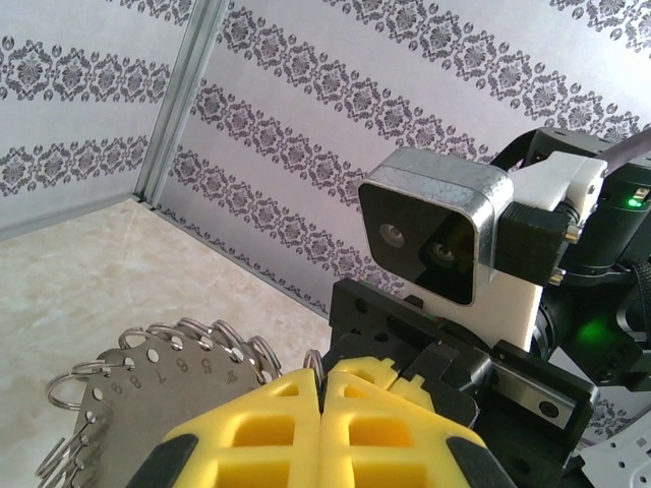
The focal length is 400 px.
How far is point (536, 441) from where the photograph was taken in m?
0.139

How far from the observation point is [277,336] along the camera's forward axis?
1.982 ft

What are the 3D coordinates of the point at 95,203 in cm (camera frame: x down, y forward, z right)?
(-7.4, 67.8, -38.1)

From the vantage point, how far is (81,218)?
2.005 feet

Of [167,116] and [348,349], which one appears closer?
[348,349]

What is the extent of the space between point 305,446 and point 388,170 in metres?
0.092

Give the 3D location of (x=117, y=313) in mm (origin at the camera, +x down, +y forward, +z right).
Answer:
(82, 493, -249)

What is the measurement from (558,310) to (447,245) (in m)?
0.122

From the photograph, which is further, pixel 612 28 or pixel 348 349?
pixel 612 28

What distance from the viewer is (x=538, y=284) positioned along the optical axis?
124mm

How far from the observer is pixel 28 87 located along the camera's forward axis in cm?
46.9

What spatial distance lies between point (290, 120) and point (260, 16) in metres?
0.171

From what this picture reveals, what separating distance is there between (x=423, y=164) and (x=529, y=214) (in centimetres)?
3.5

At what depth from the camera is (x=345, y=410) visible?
0.238 feet

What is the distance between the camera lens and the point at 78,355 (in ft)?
1.380

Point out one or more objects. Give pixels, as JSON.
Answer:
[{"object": "numbered metal plate", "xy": [153, 390]}]

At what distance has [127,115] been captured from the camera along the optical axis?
2.137 ft

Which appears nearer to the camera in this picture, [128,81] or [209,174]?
[128,81]
